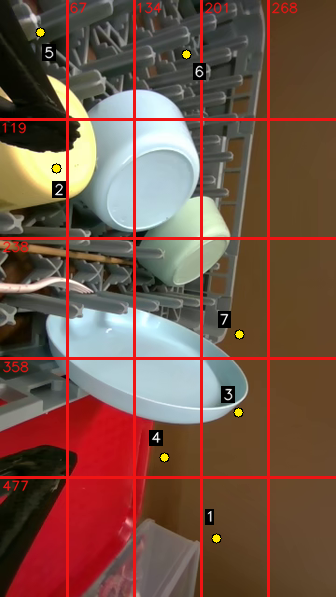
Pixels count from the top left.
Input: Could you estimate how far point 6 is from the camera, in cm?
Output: It's about 41.0 centimeters away.
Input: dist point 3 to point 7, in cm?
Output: It comes to 15.7 centimeters.
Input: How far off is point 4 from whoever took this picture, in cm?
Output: Point 4 sits about 57.8 centimeters away.
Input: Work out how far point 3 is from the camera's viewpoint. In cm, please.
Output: About 60.7 centimeters from the camera.
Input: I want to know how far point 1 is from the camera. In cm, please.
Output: Its depth is about 64.8 centimeters.
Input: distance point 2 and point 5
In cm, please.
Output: It's about 15.5 centimeters.
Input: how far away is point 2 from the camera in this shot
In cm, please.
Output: About 15.1 centimeters from the camera.
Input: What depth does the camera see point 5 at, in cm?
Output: It's about 22.2 centimeters away.
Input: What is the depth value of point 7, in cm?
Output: 59.7 centimeters or so.
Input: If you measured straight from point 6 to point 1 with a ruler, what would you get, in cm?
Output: roughly 89.1 centimeters
